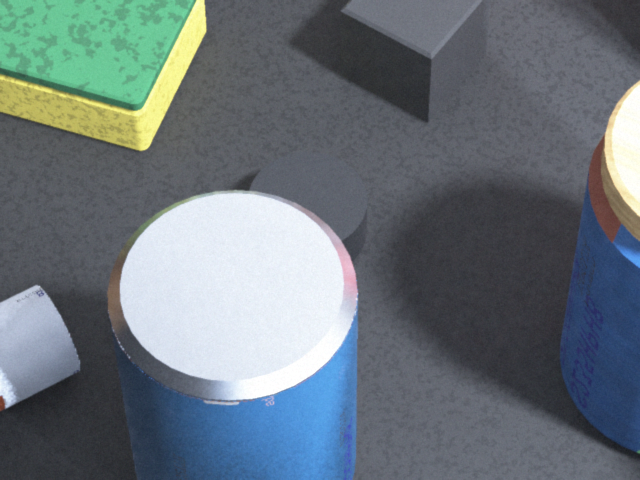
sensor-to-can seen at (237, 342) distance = 60.7 centimetres
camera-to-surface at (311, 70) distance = 80.4 centimetres
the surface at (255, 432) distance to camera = 61.7 centimetres
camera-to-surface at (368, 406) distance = 72.1 centimetres
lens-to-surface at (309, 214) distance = 63.4 centimetres
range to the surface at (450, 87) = 79.0 centimetres
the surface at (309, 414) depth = 62.3 centimetres
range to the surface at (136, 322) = 61.1 centimetres
